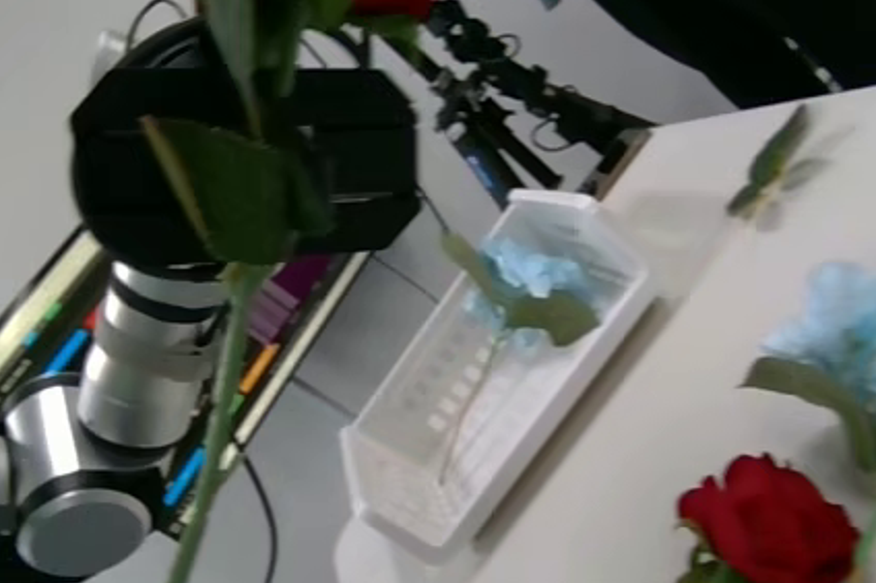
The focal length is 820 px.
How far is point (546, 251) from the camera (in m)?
0.974
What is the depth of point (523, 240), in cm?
96.2
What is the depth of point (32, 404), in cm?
55.2
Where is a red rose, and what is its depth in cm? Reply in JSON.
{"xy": [769, 526], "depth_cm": 41.0}
